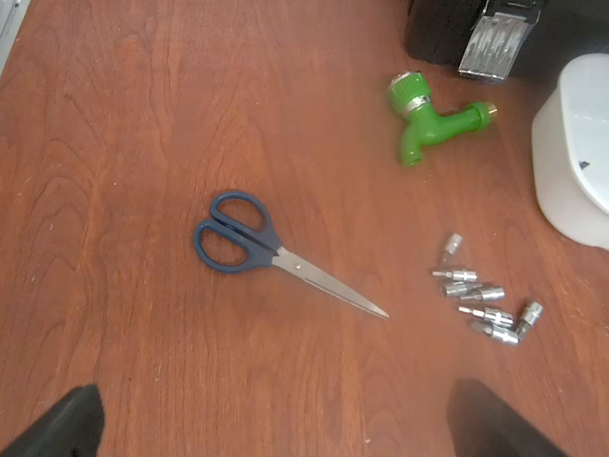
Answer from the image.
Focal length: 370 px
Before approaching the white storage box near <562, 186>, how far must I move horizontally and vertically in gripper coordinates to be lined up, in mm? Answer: 228 mm right; 51 mm down
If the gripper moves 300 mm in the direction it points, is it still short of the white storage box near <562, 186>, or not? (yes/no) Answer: no
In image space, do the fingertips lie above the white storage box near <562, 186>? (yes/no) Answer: no
